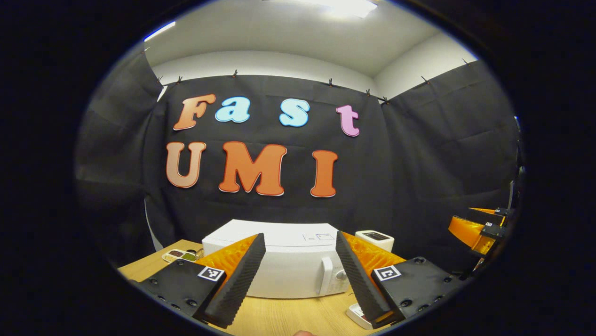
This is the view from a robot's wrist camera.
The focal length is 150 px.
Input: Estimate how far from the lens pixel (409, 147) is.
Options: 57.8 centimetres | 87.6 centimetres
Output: 87.6 centimetres
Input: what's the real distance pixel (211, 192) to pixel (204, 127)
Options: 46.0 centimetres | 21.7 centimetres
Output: 46.0 centimetres
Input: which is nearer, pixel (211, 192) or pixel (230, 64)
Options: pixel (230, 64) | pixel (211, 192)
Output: pixel (211, 192)
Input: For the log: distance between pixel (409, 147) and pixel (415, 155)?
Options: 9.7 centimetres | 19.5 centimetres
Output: 9.7 centimetres
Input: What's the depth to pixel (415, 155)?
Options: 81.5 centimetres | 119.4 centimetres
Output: 81.5 centimetres
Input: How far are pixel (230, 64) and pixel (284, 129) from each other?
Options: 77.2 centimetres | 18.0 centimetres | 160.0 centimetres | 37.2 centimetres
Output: 160.0 centimetres
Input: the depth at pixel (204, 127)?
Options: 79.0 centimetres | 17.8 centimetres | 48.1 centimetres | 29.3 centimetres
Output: 79.0 centimetres
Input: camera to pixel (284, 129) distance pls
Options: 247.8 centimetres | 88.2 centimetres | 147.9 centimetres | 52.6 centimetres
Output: 88.2 centimetres
